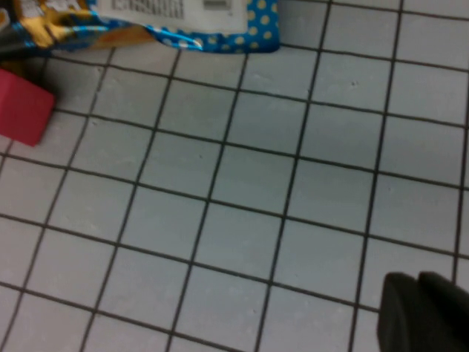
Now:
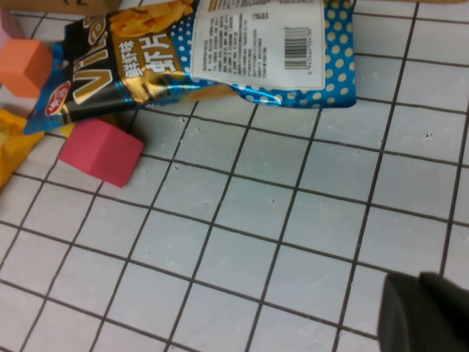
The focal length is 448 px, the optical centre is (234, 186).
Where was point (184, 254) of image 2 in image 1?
[107, 217]
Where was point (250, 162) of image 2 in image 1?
[174, 115]
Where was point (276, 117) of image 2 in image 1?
[200, 66]
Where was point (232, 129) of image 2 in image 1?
[154, 80]
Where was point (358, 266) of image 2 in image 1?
[287, 221]
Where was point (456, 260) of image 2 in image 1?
[379, 209]
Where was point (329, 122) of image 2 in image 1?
[255, 72]
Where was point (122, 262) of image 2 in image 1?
[39, 228]
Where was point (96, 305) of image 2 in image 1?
[13, 276]
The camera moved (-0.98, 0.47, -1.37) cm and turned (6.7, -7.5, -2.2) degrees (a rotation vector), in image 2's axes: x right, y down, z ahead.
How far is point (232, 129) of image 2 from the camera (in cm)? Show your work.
Same point in image 1: (154, 80)
Lens distortion: small
With the camera's turn undone = (154, 80) rotated by (-6.7, 7.5, 2.2) degrees = (218, 133)
Parallax in x = 218 - 232 = -14 px
Pixels from centre = 218 - 234 = -16 px
Depth = (focal length · move right - pixels from centre · move ahead) / parallax = (448 · (-0.98) - (-16) · (-1.37)) / (-14) = (-439.04 - 21.92) / (-14) = -460.96 / (-14) = 32.9 cm
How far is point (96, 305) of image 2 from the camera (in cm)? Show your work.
Same point in image 1: (13, 276)
Lens distortion: small
With the camera's turn undone = (13, 276) rotated by (-6.7, 7.5, 2.2) degrees = (73, 318)
Parallax in x = 73 - 96 = -23 px
Pixels from centre = 73 - 234 = -161 px
Depth = (focal length · move right - pixels from centre · move ahead) / parallax = (448 · (-0.98) - (-161) · (-1.37)) / (-23) = (-439.04 - 220.57) / (-23) = -659.61 / (-23) = 28.7 cm
